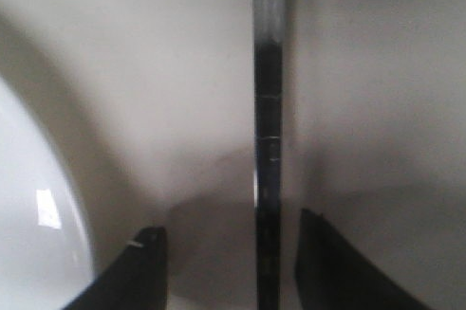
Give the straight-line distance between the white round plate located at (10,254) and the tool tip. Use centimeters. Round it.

approx. 6 cm

